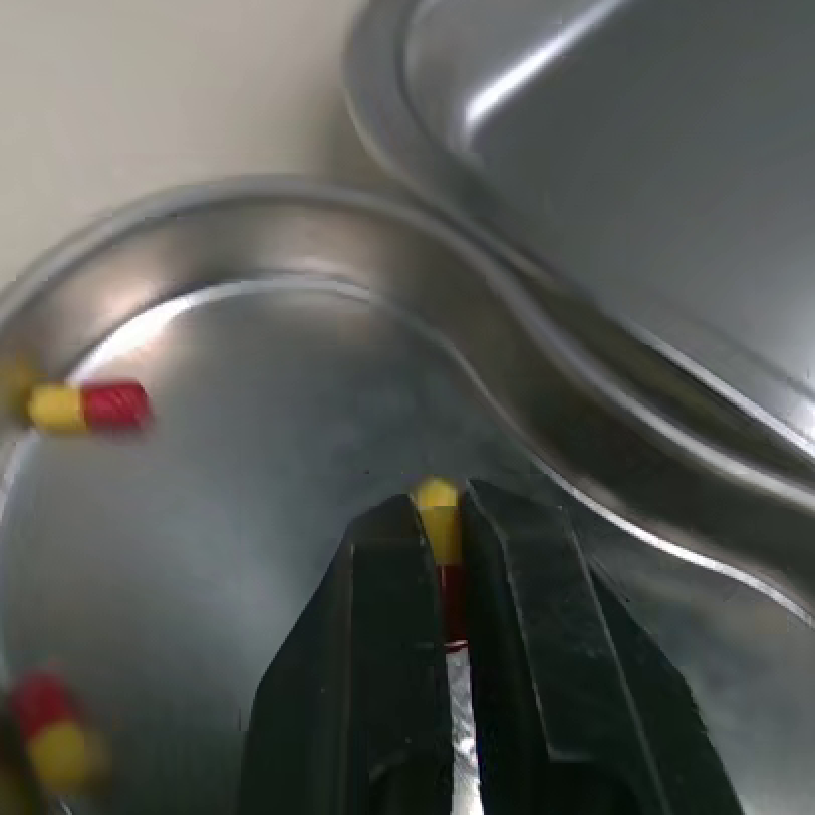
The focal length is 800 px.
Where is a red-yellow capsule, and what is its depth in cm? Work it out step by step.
Pixel: (99, 406)
Endpoints: (26, 409), (147, 405)
Size in pixels = √((147 − 26)² + (409 − 405)²) = 121 px
Physical size ≈ 2.0 cm
Depth = focal length × physical size ÷ size in pixels = 800 × 2.0 ÷ 121 = 13.2 cm
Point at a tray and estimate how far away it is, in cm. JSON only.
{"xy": [332, 352], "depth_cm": 14.9}
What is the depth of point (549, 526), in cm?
8.2
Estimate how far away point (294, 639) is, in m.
0.071
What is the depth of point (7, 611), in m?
0.121
